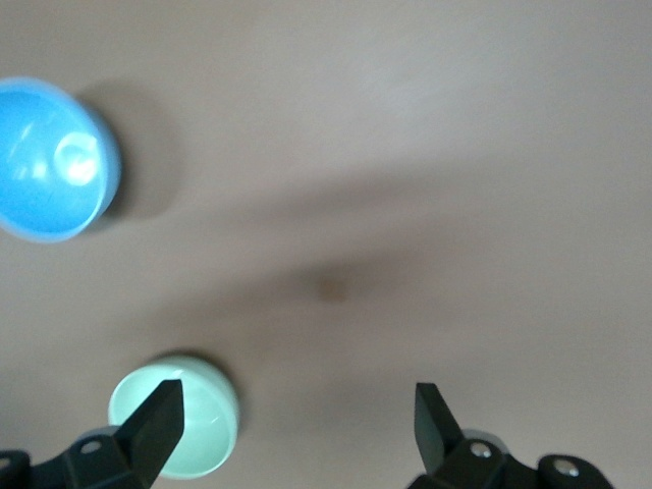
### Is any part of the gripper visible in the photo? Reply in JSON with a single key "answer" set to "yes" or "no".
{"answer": "yes"}

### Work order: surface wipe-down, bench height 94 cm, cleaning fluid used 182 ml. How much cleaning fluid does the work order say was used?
182 ml

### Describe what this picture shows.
A blue bowl and a pale green bowl or cup sit on a plain light surface, with two black gripper fingers reaching in from the bottom edge.

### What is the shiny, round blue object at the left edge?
It is a blue bowl.

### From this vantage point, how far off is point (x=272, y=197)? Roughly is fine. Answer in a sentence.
That's 38 centimeters.

